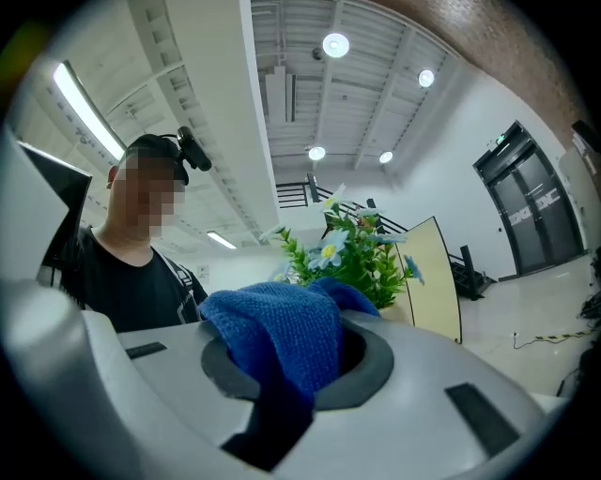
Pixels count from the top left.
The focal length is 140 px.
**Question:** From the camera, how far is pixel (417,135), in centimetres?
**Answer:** Estimated at 372.9 centimetres.

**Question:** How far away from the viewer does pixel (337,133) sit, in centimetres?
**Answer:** 448.3 centimetres or so.

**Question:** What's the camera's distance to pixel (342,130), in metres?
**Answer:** Close to 4.377 metres.

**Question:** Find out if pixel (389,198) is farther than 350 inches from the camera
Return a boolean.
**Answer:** False

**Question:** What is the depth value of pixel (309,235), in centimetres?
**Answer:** It's about 373.5 centimetres away.

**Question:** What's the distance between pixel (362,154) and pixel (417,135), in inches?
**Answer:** Approximately 91.3 inches.

